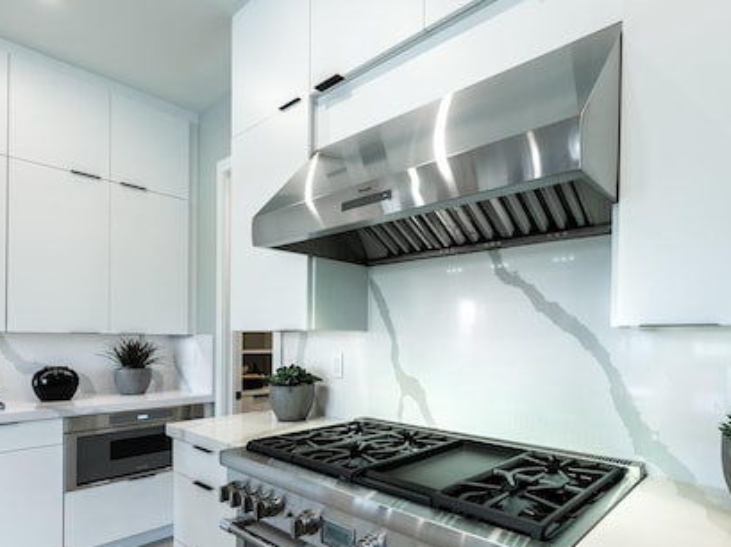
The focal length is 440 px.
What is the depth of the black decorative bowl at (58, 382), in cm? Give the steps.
Opposite edges: (31, 383), (80, 383)
Physical size ~ 29.5 cm
Apparent size = 80 - 31 = 49 px
Distance = focal length * physical size / apparent size = 440 * 29.5 / 49 = 264.9 cm
